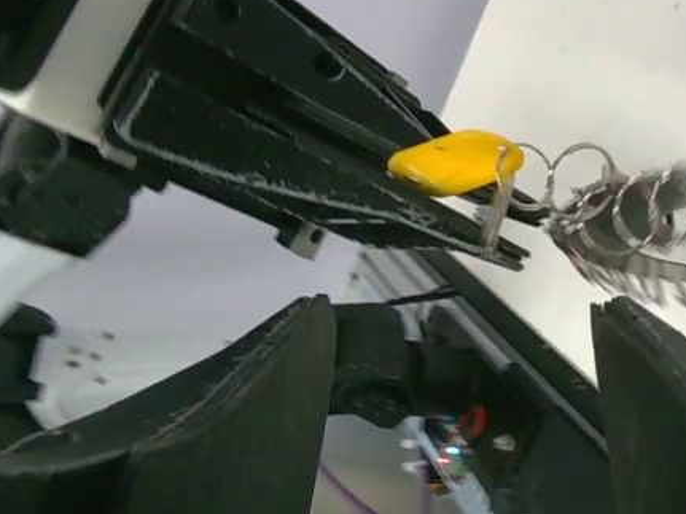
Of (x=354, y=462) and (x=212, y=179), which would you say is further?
(x=354, y=462)

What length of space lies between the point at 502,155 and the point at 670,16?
377mm

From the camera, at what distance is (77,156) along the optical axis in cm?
32.5

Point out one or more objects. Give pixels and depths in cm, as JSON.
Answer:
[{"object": "yellow tag", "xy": [454, 161], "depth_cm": 19.7}]

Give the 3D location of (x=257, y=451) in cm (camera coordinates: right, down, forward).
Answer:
(-1.1, 2.7, 10.1)

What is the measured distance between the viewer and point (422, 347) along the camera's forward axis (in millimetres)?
577

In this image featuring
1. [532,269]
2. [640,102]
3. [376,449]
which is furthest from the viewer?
[376,449]

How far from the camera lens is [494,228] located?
20.4 centimetres

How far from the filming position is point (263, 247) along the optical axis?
2.792 ft

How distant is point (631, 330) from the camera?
11.4 cm

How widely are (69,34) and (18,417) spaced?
0.36 meters

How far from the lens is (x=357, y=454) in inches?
30.23

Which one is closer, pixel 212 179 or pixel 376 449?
pixel 212 179

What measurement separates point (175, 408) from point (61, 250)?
315 millimetres

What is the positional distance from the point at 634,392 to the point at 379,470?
0.63 meters

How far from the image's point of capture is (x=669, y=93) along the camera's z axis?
45.5 centimetres

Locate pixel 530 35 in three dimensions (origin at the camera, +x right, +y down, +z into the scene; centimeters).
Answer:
(18.1, -21.4, 63.5)

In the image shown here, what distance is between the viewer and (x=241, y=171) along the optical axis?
0.710ft
